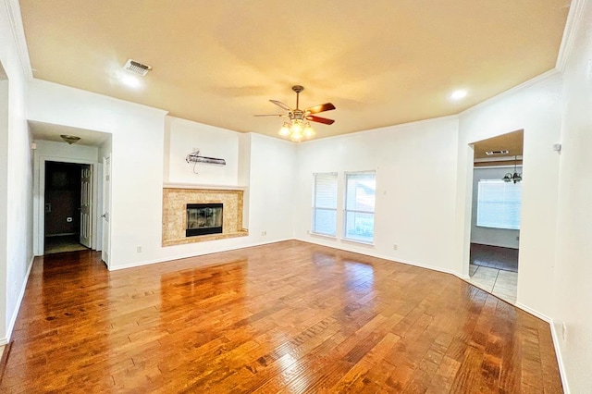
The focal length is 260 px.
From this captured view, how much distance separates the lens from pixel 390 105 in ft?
14.7

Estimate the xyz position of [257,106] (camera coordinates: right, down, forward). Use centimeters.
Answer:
(-69, -162, 470)

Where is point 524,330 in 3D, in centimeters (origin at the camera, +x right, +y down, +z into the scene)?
(252, 147, 288)

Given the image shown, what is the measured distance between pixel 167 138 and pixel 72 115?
1747 millimetres

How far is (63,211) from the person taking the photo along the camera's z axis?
7.84 metres

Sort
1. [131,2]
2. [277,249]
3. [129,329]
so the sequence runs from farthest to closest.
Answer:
1. [277,249]
2. [129,329]
3. [131,2]

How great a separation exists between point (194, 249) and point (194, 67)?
12.7ft

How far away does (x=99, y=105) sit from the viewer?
4371 mm

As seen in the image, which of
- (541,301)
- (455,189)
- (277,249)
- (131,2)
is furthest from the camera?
(277,249)

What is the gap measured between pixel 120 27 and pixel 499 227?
9.76 metres

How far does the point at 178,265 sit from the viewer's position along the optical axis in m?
4.98

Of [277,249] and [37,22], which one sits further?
[277,249]

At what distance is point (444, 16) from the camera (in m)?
2.21

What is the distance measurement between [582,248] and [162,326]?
3.67 m

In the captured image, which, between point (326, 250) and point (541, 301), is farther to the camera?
point (326, 250)

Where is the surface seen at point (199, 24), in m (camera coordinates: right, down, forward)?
(-0.89, -1.59, 2.42)

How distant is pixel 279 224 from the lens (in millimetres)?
7578

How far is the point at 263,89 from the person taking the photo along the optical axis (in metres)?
3.86

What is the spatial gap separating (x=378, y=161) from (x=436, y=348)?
4.27 meters

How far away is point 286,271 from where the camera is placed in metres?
4.79

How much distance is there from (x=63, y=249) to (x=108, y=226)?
7.93 ft

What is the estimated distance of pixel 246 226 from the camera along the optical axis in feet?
22.5

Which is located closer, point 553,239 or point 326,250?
point 553,239
